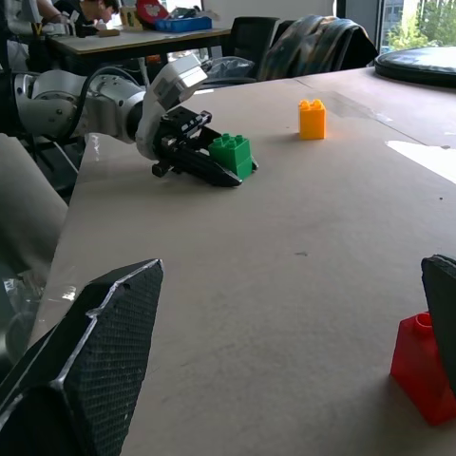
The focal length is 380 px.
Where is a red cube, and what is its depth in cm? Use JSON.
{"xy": [417, 370], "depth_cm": 16.5}
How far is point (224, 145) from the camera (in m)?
0.368
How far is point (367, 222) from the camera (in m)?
0.298
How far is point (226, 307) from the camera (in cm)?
23.5
